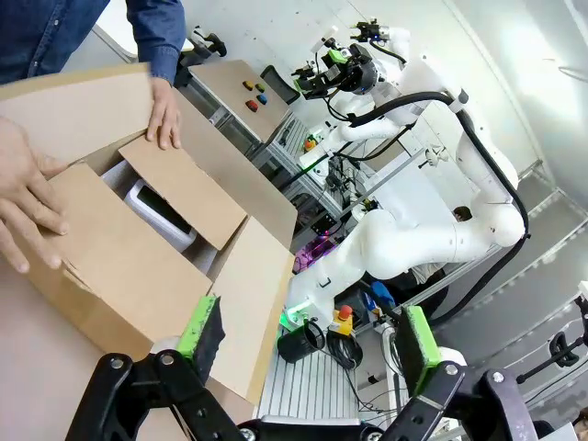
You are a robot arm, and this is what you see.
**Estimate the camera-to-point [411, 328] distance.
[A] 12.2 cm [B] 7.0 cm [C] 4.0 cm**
[A] 12.2 cm

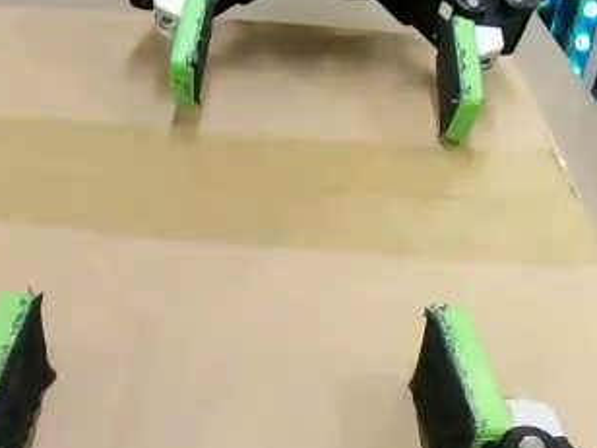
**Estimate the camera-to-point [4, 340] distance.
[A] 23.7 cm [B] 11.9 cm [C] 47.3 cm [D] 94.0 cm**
[B] 11.9 cm

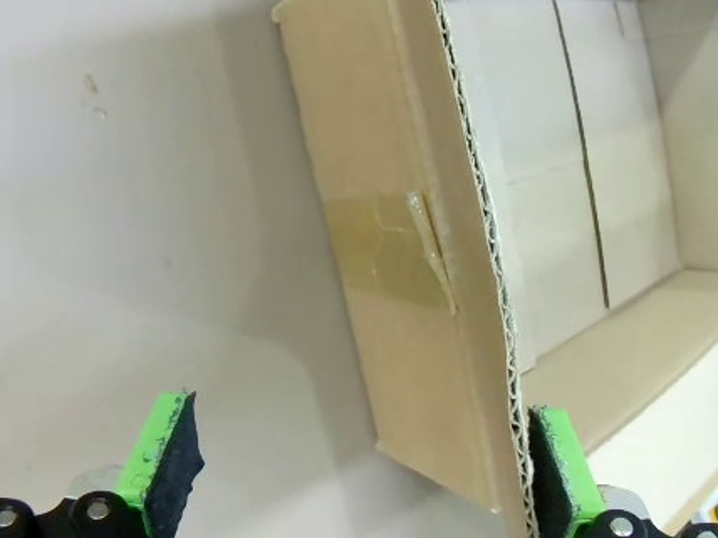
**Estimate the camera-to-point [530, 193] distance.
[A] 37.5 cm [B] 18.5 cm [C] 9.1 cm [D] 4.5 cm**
[A] 37.5 cm

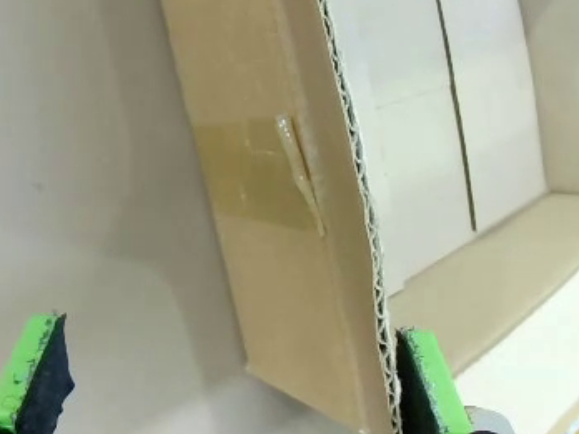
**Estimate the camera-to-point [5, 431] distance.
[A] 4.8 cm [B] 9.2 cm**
[B] 9.2 cm

